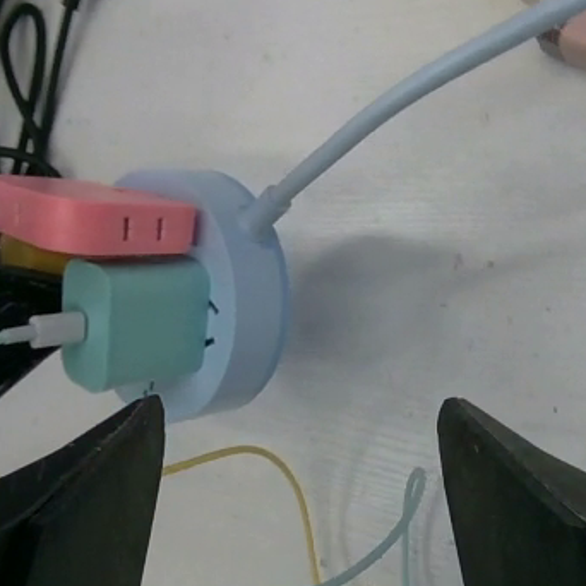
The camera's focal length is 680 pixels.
Question: Euclidean distance, fingertips → the teal plug at pixel x=146, y=310? In mm, please. No need to be exact.
Answer: 89 millimetres.

Question: Euclidean distance, fingertips → the pink rectangular block at pixel x=71, y=216? In mm, please. No need to be exact.
Answer: 97 millimetres.

Question: Euclidean distance, fingertips → the round blue socket at pixel x=249, y=280? In mm, please. No need to be exact.
Answer: 97 millimetres.

